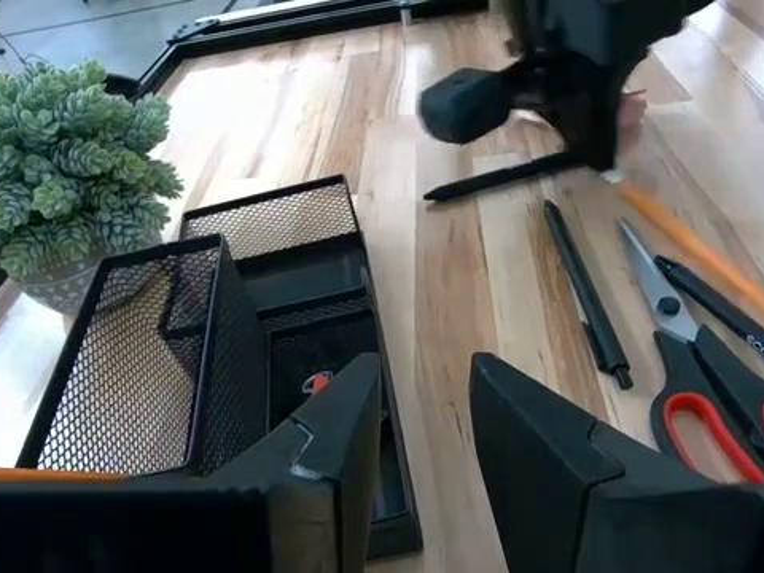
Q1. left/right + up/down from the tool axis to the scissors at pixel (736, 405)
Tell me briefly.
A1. About 137mm to the right and 64mm down.

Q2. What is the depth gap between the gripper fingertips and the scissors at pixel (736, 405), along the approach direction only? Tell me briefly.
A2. The scissors at pixel (736, 405): 90mm.

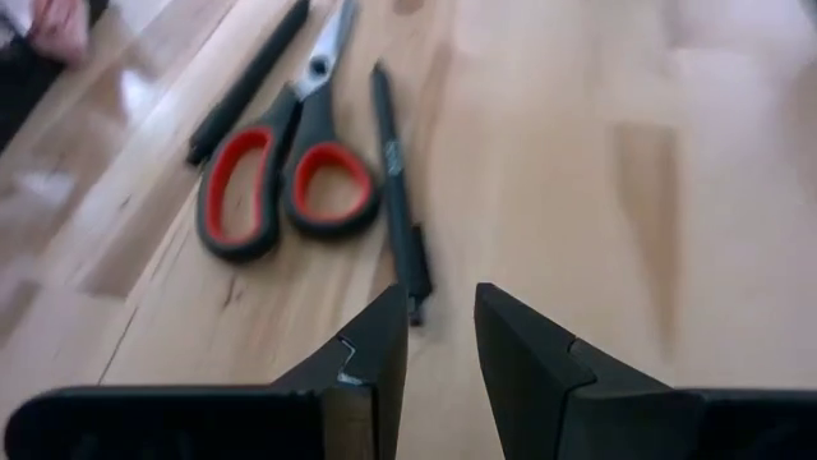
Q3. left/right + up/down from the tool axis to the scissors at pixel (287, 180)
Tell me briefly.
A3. About 62mm to the left and 17mm up.

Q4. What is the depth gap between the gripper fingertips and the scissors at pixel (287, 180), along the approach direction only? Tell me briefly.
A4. The scissors at pixel (287, 180): 74mm.

